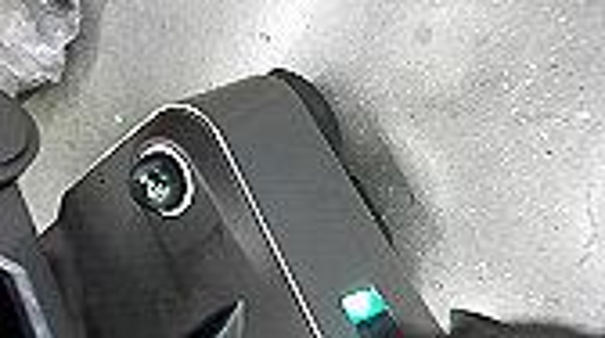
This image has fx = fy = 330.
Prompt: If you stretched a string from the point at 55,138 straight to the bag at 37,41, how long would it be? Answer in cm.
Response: 23.8 cm

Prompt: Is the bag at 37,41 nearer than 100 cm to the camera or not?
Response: yes

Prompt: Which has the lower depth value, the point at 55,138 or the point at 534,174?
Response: the point at 534,174

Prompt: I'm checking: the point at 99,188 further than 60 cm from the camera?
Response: no

